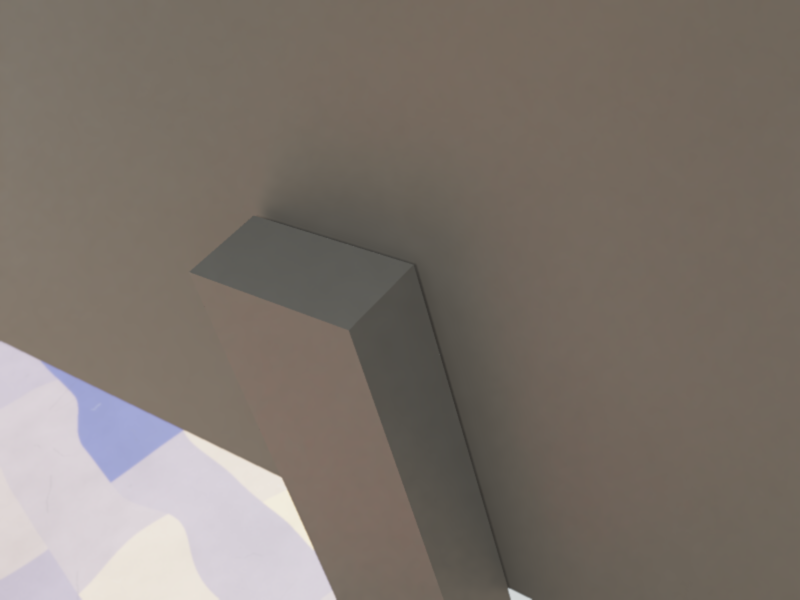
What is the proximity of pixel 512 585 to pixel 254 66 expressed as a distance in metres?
0.182

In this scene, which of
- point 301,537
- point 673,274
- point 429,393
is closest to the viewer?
point 673,274

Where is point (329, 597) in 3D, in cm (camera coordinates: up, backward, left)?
(-14.3, -56.7, 3.4)

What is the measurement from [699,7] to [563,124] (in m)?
0.041

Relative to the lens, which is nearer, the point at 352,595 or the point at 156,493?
the point at 352,595

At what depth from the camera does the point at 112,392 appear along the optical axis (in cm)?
48.1

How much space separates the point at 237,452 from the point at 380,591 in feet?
0.323

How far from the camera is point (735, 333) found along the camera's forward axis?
231 mm

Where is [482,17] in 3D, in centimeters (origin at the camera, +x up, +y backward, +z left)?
(5.2, -21.9, -1.5)

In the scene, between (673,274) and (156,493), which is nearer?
(673,274)

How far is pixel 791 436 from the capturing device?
0.240 meters

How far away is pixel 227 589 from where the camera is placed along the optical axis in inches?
23.04

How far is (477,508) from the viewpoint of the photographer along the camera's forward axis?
33.7 centimetres

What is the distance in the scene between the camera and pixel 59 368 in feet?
1.651

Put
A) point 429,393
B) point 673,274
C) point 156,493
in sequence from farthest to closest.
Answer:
point 156,493, point 429,393, point 673,274

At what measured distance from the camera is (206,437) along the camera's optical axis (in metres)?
0.447

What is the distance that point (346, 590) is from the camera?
37.9 centimetres

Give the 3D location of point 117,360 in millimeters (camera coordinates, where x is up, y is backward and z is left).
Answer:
(-23, -453, 108)

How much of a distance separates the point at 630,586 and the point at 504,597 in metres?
0.055

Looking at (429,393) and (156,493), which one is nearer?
(429,393)

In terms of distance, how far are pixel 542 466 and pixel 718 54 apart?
0.144m

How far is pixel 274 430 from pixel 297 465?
14mm

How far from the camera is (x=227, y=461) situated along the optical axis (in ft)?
2.143
